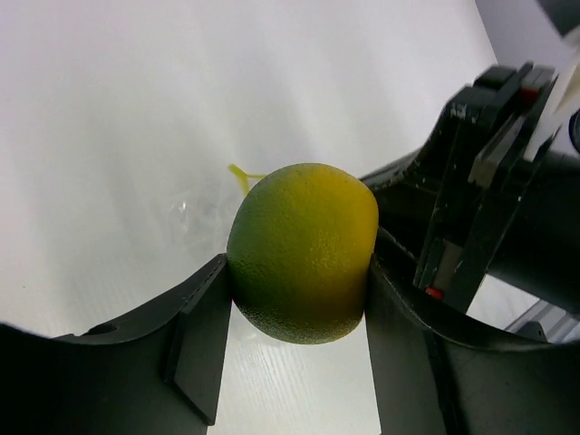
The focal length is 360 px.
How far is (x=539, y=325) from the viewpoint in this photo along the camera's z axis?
0.475 m

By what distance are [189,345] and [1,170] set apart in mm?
223

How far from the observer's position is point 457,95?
0.129 meters

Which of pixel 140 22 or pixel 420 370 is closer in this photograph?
pixel 420 370

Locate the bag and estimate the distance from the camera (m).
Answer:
[204,204], 0.287 m

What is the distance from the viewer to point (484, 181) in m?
0.110

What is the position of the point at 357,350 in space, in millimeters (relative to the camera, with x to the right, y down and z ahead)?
(59, 124, 331)

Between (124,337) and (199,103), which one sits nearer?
(124,337)

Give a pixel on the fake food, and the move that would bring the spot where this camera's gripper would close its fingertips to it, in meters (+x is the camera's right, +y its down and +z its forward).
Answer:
(301,252), offset (0.001, -0.008, -0.031)

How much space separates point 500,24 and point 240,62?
502 mm

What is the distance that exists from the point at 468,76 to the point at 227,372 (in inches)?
20.27

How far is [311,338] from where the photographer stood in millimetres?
126

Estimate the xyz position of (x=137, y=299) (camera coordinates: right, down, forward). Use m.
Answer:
(-0.111, 0.058, 0.249)

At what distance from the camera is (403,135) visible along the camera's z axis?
0.422 metres

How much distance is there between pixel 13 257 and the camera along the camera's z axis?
22.0 centimetres

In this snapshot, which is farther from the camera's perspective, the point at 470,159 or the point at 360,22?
the point at 360,22

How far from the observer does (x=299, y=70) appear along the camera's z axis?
36.4 centimetres

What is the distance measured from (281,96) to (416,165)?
231mm

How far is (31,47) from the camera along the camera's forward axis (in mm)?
249
